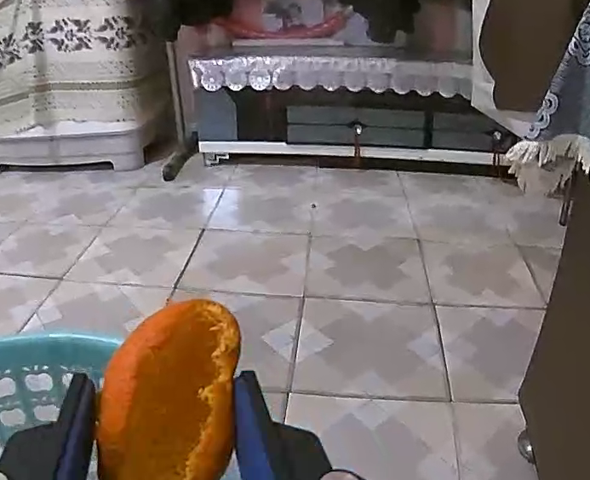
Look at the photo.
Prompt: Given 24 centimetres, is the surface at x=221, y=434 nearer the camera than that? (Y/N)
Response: Y

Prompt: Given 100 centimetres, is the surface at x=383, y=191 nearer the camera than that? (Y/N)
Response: N

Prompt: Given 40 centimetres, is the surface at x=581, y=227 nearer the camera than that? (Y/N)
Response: N

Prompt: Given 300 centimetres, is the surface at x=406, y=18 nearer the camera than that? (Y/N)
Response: Y

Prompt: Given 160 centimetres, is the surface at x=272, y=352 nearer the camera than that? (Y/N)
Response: Y

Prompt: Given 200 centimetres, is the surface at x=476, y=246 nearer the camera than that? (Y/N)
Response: Y

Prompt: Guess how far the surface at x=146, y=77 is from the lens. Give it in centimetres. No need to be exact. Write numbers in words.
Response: one hundred eighty-five centimetres

